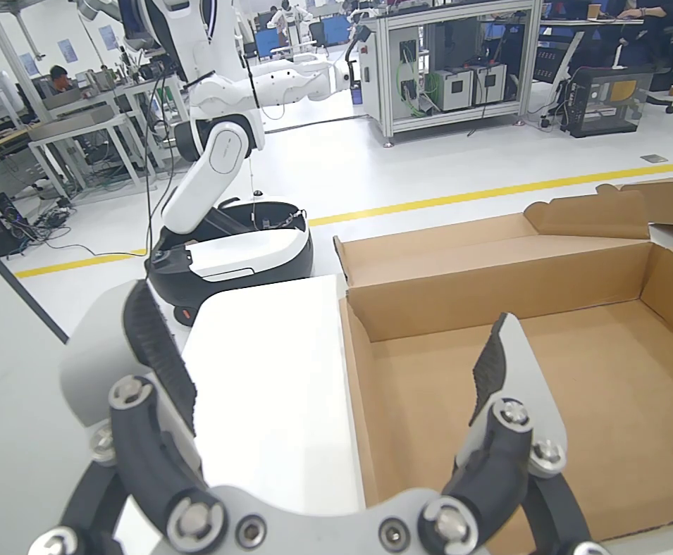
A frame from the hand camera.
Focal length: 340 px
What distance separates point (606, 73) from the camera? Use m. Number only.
2.37

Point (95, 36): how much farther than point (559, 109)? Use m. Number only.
1.23

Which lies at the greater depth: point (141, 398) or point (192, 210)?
point (192, 210)

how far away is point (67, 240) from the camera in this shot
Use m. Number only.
2.46

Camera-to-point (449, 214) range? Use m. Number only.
1.93

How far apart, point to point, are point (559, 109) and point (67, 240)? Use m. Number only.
4.05

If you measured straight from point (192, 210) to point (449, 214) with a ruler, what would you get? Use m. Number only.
1.35

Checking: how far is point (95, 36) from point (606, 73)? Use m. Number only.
5.43

